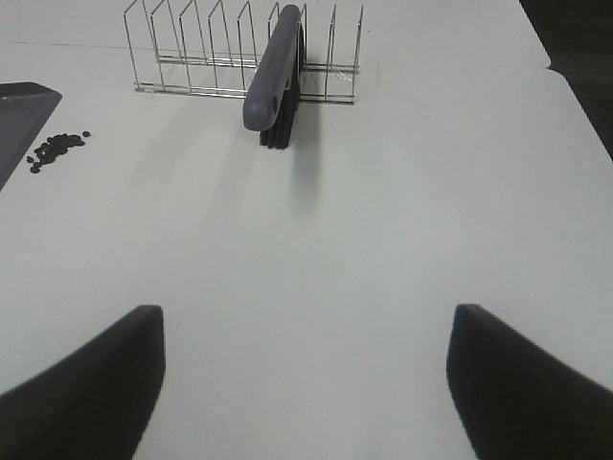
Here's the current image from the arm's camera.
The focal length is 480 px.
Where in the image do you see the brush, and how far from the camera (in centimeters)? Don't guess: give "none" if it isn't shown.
(272, 78), 45.0 centimetres

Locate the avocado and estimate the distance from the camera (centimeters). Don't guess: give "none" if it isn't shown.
none

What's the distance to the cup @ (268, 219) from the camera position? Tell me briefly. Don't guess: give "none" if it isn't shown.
none

